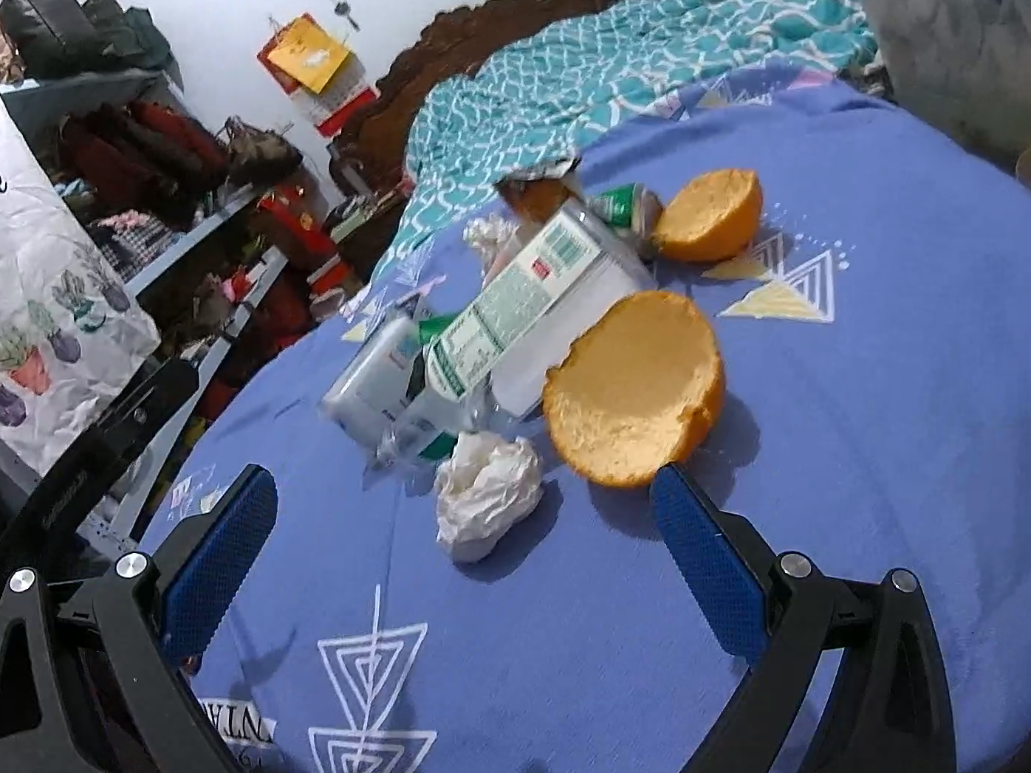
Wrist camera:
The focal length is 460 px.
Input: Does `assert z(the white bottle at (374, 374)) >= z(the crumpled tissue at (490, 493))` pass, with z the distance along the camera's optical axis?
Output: Yes
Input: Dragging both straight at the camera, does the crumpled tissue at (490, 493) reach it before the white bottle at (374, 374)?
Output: Yes
